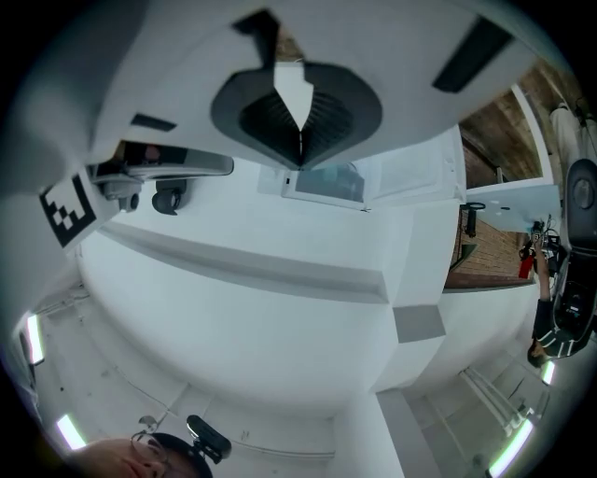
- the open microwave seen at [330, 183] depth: 0.562m
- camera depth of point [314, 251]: 0.828m
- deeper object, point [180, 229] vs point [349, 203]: point [180, 229]
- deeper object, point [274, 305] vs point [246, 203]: point [246, 203]
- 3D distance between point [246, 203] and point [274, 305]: 0.620m
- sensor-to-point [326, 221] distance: 0.807m
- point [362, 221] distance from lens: 0.795m
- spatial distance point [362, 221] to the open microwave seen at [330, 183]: 0.363m
